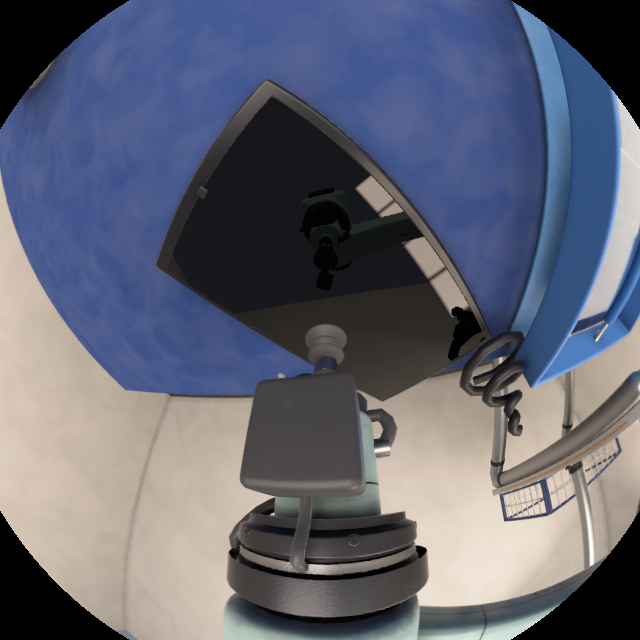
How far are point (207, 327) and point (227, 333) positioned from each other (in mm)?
24

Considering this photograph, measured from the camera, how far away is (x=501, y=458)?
485mm

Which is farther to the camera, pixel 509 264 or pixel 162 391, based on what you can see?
pixel 162 391

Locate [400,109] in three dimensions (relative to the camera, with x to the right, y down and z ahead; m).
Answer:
(0.053, -0.137, 0.094)

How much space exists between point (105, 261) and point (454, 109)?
0.35 meters

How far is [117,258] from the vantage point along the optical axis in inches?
6.39

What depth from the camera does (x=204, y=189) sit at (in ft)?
0.40

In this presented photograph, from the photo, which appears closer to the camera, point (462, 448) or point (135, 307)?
point (135, 307)

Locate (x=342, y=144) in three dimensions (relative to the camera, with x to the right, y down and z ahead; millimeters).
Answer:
(14, -108, 109)

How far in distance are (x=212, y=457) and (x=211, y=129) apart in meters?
1.93

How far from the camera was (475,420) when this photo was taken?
119.7 cm

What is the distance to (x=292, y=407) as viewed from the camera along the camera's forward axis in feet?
0.19

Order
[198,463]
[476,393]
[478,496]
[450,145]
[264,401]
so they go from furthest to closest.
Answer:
[198,463] > [478,496] > [476,393] > [450,145] > [264,401]

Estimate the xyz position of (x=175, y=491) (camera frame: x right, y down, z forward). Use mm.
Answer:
(-1152, 1367, 1150)

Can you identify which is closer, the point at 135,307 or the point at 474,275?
the point at 474,275

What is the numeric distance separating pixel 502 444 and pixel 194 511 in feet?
6.24

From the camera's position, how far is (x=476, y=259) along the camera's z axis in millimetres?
163

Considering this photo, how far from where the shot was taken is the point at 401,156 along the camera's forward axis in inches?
4.59

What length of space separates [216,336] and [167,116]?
8.70 inches

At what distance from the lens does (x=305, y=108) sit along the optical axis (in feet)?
0.30

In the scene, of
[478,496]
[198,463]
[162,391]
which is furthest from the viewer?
[198,463]

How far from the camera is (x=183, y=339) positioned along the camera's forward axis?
0.24 m

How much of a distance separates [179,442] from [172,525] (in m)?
0.77
